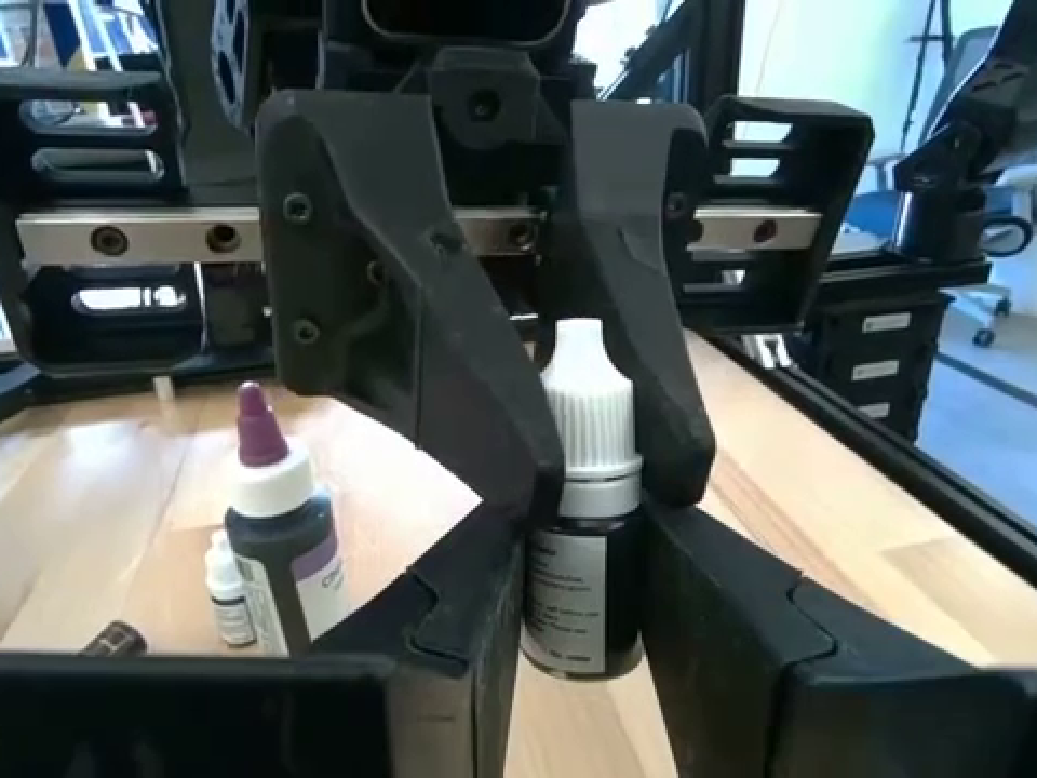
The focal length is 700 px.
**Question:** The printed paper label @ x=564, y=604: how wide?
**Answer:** 1.0 centimeters

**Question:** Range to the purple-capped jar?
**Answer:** 21.8 centimeters

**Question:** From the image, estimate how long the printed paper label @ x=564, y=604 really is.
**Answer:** 1.9 centimeters

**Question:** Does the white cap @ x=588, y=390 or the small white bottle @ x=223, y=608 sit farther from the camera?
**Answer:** The small white bottle

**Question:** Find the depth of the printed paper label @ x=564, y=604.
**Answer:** 9.3 centimeters

